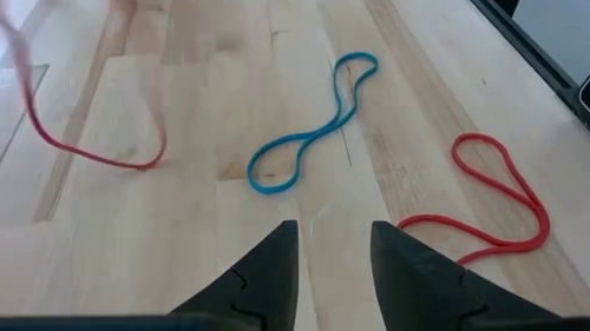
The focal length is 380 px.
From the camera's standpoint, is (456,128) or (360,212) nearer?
(360,212)

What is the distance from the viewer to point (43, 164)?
0.757 ft

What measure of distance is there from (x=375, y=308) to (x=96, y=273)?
0.13 metres

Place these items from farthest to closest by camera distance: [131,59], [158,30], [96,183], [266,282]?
[158,30] > [131,59] > [96,183] > [266,282]

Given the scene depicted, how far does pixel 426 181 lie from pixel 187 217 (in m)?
0.13

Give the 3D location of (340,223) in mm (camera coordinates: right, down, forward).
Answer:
(23, 30, 195)

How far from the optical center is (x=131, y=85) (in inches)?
10.99

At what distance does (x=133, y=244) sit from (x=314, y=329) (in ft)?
0.33

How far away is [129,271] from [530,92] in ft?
0.89

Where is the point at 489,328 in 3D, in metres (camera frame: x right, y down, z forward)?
(0.027, 0.023, 0.052)

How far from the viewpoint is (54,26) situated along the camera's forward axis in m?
0.34

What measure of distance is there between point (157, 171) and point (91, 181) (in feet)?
0.12

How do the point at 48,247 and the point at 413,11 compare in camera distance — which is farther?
the point at 413,11

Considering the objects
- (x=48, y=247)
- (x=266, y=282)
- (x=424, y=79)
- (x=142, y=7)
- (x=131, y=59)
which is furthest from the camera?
(x=142, y=7)

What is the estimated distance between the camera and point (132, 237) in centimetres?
19.5

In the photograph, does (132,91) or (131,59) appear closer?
(132,91)

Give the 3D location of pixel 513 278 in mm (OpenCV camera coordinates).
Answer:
(101, 52, 172)

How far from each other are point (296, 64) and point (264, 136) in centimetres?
7.8

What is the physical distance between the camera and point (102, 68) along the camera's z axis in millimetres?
294

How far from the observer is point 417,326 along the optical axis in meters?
0.07

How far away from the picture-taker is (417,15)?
331mm

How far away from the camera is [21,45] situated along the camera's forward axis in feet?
1.05

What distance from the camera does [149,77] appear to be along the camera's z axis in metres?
0.28
